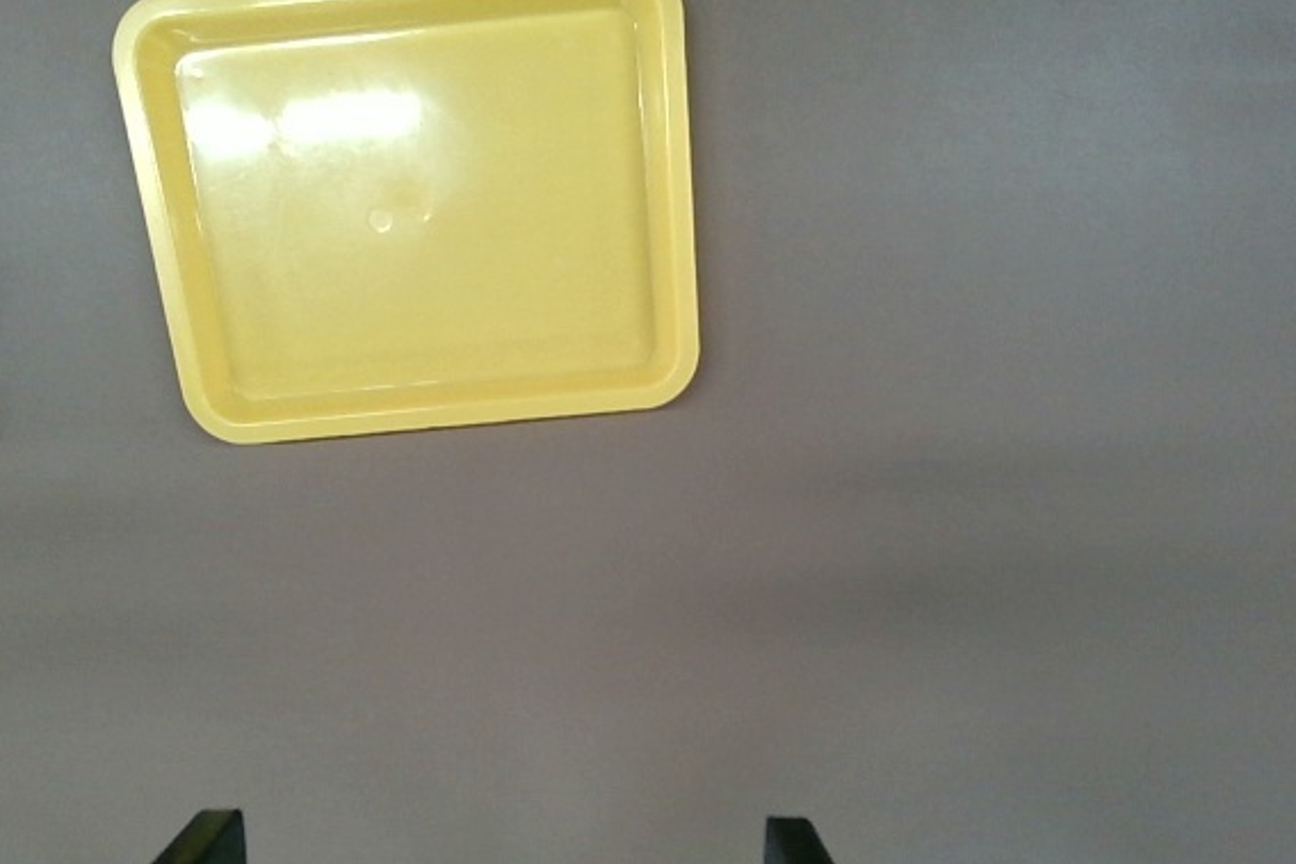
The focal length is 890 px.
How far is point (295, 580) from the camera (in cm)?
63.3
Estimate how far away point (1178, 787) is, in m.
0.681
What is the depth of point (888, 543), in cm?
62.5
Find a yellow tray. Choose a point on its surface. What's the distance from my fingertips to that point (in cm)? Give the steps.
Where the fingertips would meet: pixel (513, 833), depth ≈ 16.4 cm
Yellow tray: pixel (667, 384), depth ≈ 57.3 cm
Forward = object depth - fingertip depth = 57.3 - 16.4 = 40.9 cm
Right of the fingertips ≈ 7.3 cm
Down from the fingertips ≈ -14.3 cm
Distance = √(forward² + right² + down²) = √(40.9² + 7.3² + (-14.3)²) = 43.9 cm
